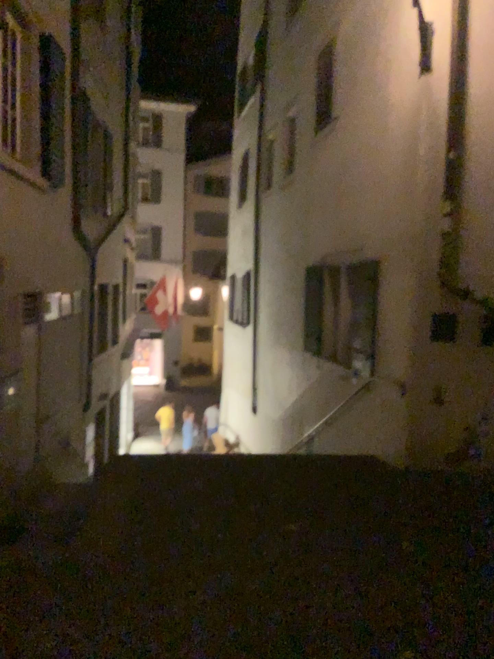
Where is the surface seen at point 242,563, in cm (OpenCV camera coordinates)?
(-3, 150, 343)

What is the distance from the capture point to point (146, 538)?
12.3 feet

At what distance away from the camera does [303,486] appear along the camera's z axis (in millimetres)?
4867

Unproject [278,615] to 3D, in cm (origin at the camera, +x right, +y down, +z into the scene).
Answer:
(17, 154, 291)

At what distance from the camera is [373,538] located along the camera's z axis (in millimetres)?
3857

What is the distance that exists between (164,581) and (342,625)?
1.03 m

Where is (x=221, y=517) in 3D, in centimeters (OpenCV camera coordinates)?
(-18, 146, 413)

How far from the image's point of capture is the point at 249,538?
379cm

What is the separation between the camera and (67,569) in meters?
3.29

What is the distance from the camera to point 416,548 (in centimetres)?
373

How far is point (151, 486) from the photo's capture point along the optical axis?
15.9 ft

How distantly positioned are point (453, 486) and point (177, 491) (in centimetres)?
243

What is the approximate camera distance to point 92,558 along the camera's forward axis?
11.3 feet

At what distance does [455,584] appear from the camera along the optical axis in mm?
3314
